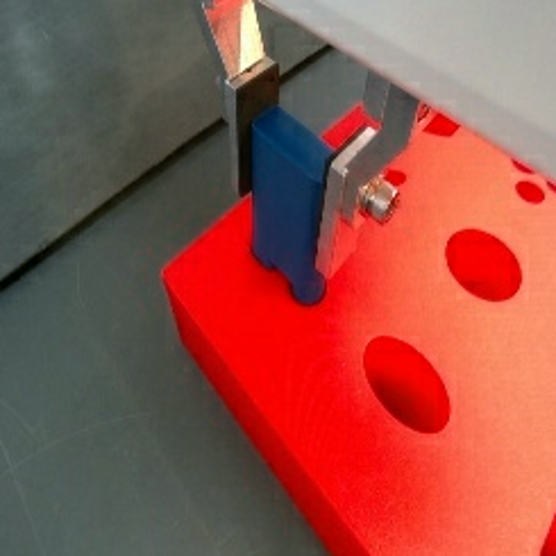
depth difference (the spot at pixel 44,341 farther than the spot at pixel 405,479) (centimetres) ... 8.5
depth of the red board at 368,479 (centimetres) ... 13.1
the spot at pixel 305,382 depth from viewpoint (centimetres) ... 14.9
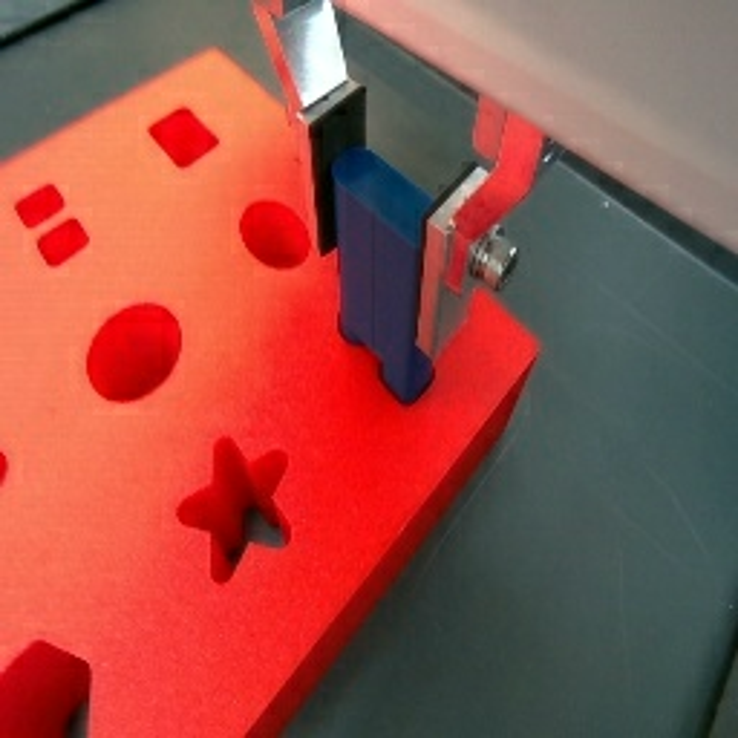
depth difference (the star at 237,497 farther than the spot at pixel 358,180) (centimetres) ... 4.9
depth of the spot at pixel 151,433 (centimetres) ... 16.0
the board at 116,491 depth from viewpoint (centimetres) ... 15.1
